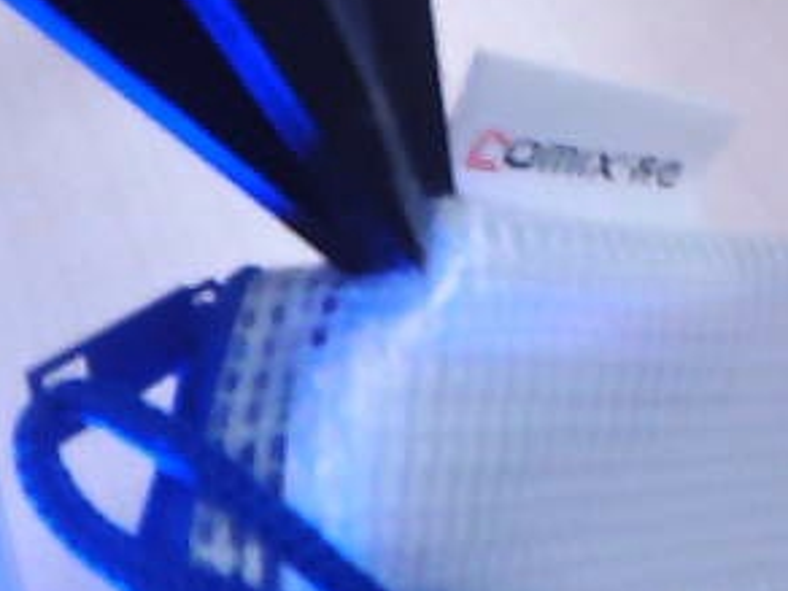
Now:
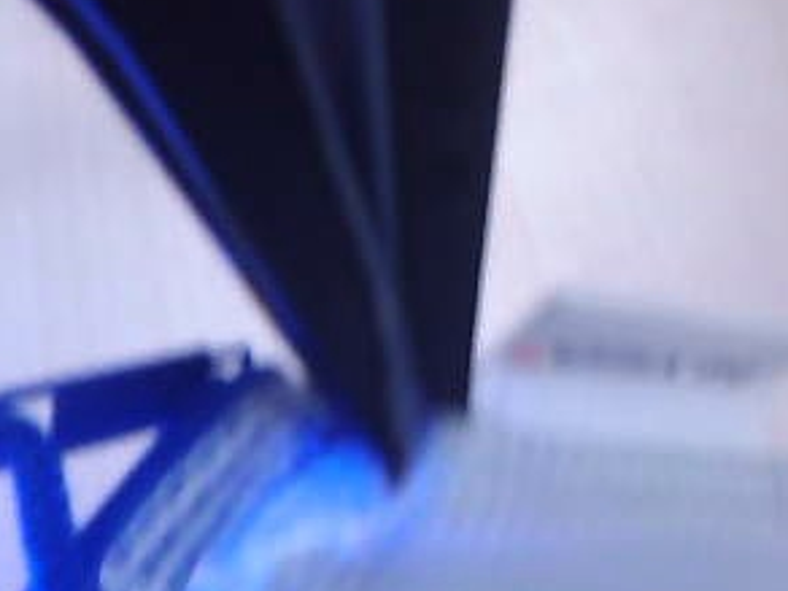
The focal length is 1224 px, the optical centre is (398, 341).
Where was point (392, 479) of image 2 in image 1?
moved
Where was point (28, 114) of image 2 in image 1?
out of view
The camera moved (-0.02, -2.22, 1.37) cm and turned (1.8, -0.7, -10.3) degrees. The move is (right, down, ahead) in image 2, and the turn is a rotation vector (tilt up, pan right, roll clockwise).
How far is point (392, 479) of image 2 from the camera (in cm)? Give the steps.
Same point in image 1: it moved, so can't triangulate
Depth ≈ 9.0 cm
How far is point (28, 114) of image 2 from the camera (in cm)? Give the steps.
Same point in image 1: out of view, so can't triangulate
Depth ≈ 25.4 cm
